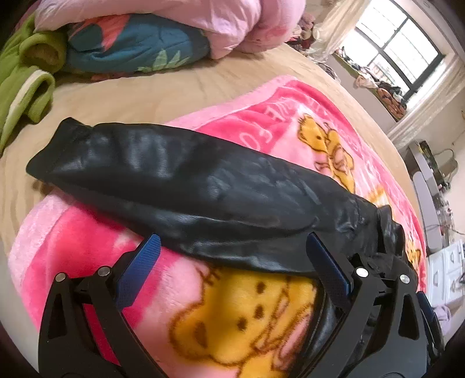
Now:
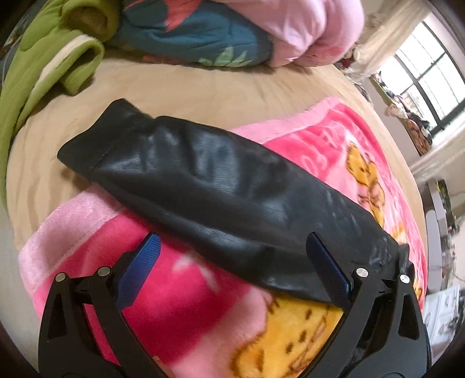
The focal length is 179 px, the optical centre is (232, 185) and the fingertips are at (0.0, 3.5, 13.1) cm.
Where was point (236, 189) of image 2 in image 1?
[163, 171]
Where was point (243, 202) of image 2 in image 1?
[171, 181]
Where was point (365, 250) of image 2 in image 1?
[327, 216]
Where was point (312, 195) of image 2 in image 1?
[248, 167]
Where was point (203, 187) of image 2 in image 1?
[132, 173]
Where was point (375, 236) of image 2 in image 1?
[339, 200]
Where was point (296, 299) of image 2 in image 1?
[239, 270]
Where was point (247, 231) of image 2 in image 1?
[177, 207]
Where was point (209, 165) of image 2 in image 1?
[135, 155]
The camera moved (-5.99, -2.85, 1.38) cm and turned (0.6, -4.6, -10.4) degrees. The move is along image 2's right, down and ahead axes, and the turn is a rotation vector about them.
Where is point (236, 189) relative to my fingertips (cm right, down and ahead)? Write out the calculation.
Match in image 1: (163, 171)
Lens distortion: too large to triangulate
Depth by eye ≈ 15.8 cm
Right of the camera = (x − centre x) × depth ÷ focal length = (236 − 232) × 15.8 ÷ 179 = 0.4 cm
Down from the camera = (y − centre y) × depth ÷ focal length = (189 − 185) × 15.8 ÷ 179 = 0.4 cm
From the fingertips = (right, down, depth) − fingertips = (0.4, 0.4, 15.8) − (0.0, 3.5, 13.1) = (0.4, -3.1, 2.7) cm
If I closed now, would that point be between the fingertips? no
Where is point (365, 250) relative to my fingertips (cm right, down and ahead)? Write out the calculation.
Match in image 1: (327, 216)
Lens distortion: too large to triangulate
Depth by eye ≈ 20.2 cm
Right of the camera ≈ 20.1 cm
Down from the camera ≈ 9.9 cm
From the fingertips = (right, down, depth) − fingertips = (20.1, 9.9, 20.2) − (0.0, 3.5, 13.1) = (20.1, 6.4, 7.1) cm
If I closed now, would that point be between the fingertips? no
